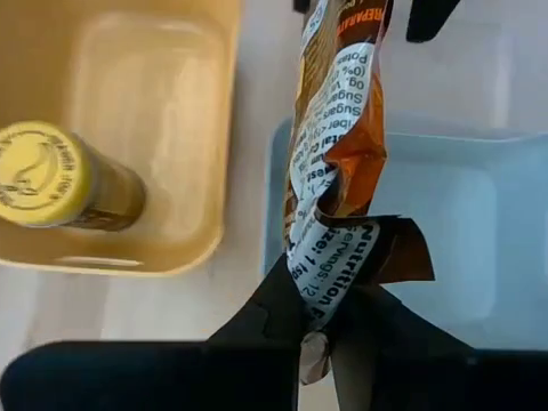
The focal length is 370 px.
From the camera, how far is the pale-blue tray at (492, 257), in millimeters?
It's about 292 mm away.
Are the camera and the surface at (311, 283) separated by more than 40 mm? (Y/N)
Y
Depth reading at the surface at (514, 325), in millimeters?
Approximately 260 mm.
please estimate depth for the surface at (414, 140)
(in millimeters)
244 mm from the camera.
What's the camera's distance to the surface at (343, 228), in millimeters?
About 72 mm.
Compute the depth of the surface at (466, 332) in camera coordinates. (in millimeters)
Somewhere near 275 mm.
How far is the pale-blue tray at (492, 257) away from the surface at (466, 332), in millimeters?
64 mm or so.
Using depth, how far is the surface at (472, 188) from the surface at (514, 325), in millimeters?
Looks like 105 mm.
